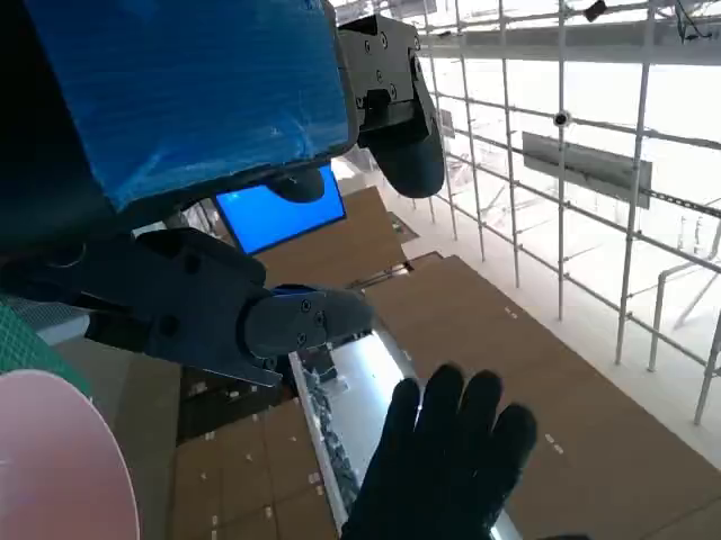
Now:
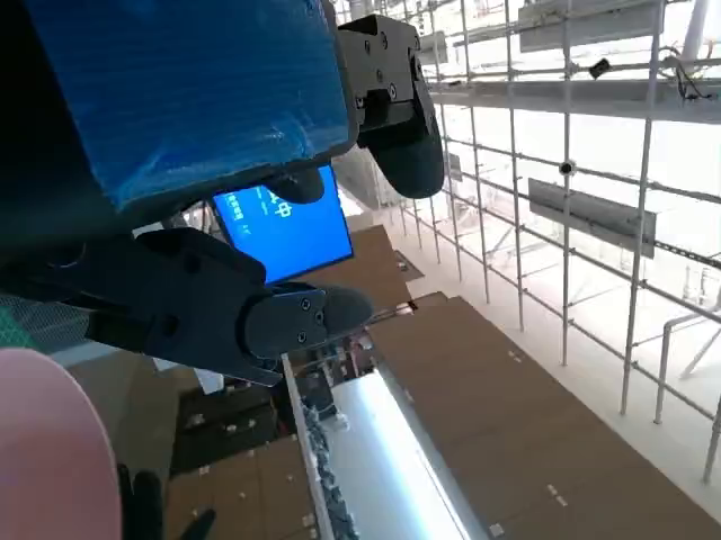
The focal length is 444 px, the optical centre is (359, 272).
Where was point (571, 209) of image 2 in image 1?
[566, 162]
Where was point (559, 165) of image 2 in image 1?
[553, 117]
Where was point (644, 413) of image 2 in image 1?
[639, 362]
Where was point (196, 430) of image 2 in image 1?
[200, 397]
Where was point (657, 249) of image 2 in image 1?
[653, 199]
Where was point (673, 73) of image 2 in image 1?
[672, 12]
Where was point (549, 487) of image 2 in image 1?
[546, 436]
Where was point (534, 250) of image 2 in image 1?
[529, 206]
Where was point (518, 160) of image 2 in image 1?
[512, 113]
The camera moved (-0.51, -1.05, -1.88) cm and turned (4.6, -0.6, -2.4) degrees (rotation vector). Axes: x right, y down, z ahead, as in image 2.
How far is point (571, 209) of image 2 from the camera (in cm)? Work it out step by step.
In image 1: (566, 162)
Lens distortion: small
With the camera's turn undone = (566, 162) rotated by (-4.6, 0.6, 2.4) degrees = (572, 207)
Parallax in y = 207 - 209 = -2 px, too small to triangulate
Depth by eye ≈ 303.1 cm
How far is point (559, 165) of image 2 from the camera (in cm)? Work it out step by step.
In image 1: (553, 117)
Lens distortion: small
With the camera's turn undone = (553, 117) rotated by (-4.6, 0.6, 2.4) degrees = (559, 163)
Parallax in y = 163 - 165 = -2 px, too small to triangulate
Depth by eye ≈ 301.6 cm
